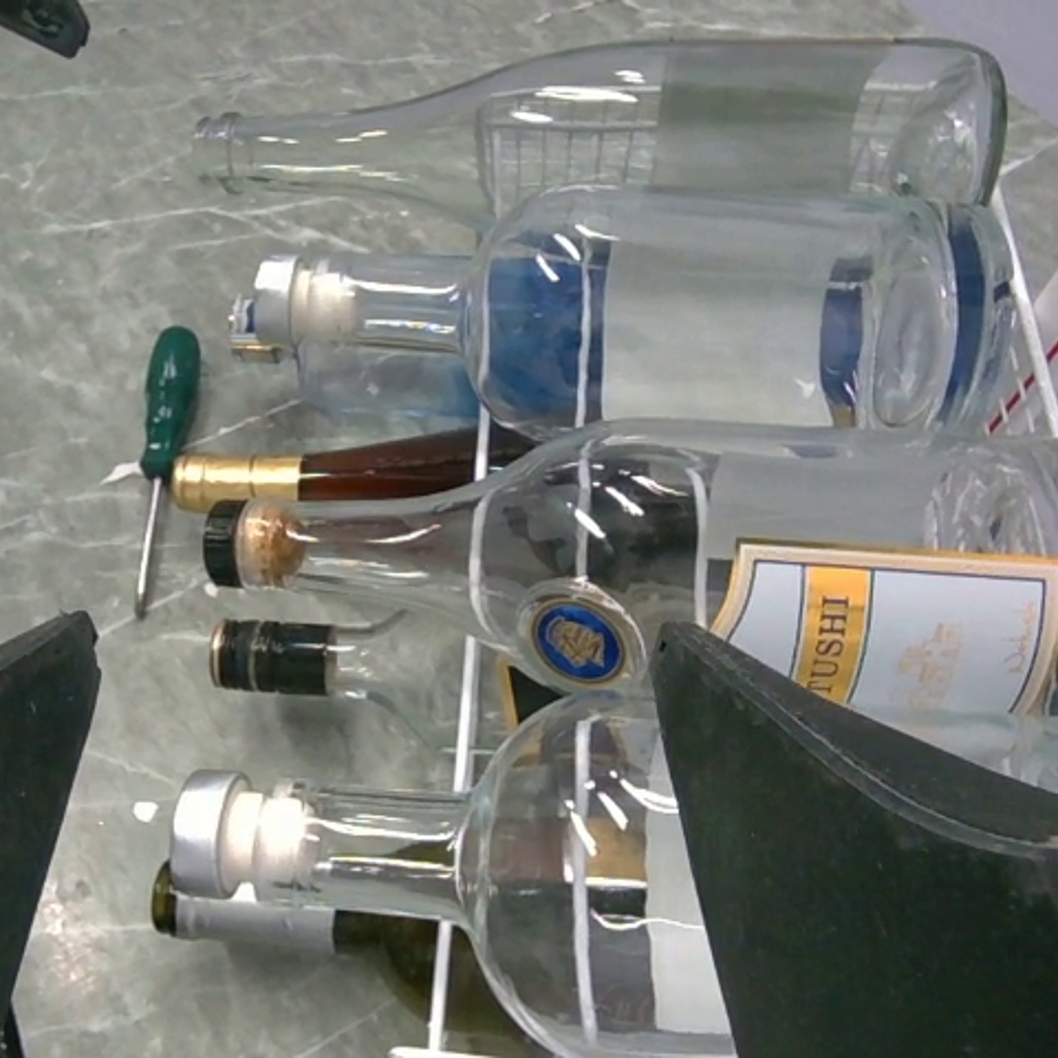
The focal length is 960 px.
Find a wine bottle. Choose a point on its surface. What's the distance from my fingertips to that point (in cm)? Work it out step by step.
Where the fingertips would meet: pixel (368, 645), depth ≈ 14.9 cm
Wine bottle: pixel (715, 115), depth ≈ 36.2 cm
Forward = object depth − fingertip depth = 36.2 − 14.9 = 21.3 cm
Right of the fingertips ≈ 12.4 cm
Down from the fingertips ≈ -17.4 cm
Total distance = √(forward² + right² + down²) = √(21.3² + 12.4² + (-17.4)²) = 30.2 cm
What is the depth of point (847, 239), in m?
0.322
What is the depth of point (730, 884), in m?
0.112
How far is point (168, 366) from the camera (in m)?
0.500
